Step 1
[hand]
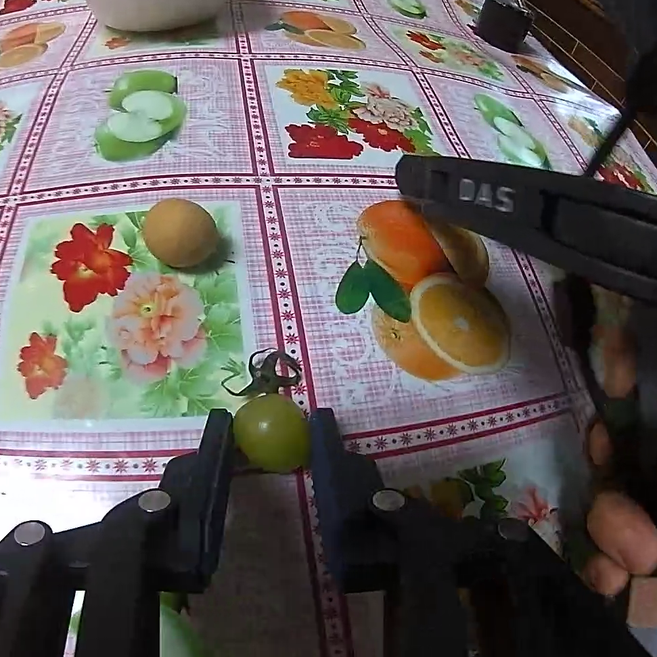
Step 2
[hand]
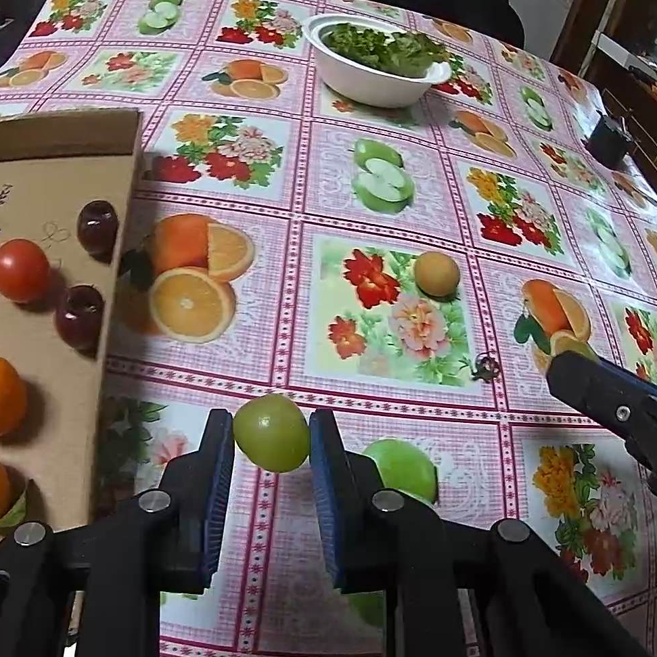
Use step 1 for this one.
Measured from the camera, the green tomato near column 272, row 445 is 11.2cm away.
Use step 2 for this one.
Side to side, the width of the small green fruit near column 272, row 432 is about 2.1cm.
